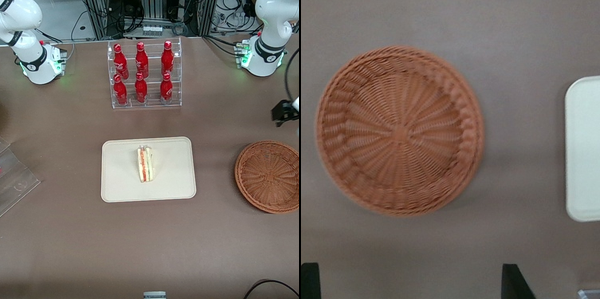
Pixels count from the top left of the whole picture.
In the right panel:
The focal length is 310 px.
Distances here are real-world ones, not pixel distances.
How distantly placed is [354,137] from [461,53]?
0.820 ft

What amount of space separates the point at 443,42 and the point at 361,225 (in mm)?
388

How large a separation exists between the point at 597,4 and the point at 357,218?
0.582m

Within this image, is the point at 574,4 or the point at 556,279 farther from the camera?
the point at 556,279

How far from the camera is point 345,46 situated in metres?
0.559

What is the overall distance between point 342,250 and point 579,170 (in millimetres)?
505

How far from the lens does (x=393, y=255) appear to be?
24.88 inches

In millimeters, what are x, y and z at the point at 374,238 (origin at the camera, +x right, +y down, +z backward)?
(-158, 184, -626)

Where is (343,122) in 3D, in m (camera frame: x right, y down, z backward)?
(-0.199, -0.050, -0.569)

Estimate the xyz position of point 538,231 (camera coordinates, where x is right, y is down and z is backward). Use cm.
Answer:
(17.3, 16.4, -61.2)

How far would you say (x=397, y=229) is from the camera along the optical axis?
0.621 metres

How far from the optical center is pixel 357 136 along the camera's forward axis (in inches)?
22.74

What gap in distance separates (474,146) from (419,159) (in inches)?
4.51

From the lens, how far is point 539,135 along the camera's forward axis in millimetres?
578

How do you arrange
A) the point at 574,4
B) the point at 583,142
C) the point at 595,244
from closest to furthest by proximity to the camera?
the point at 574,4 < the point at 583,142 < the point at 595,244

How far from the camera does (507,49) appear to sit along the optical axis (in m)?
0.553

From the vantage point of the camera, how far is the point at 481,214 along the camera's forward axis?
0.609m

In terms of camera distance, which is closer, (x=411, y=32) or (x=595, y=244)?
(x=411, y=32)

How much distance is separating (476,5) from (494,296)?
56.6cm

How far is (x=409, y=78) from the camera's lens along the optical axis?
55.4cm

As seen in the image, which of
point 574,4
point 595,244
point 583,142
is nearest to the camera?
point 574,4

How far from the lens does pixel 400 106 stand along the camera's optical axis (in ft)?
1.851

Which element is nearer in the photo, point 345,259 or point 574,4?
point 574,4
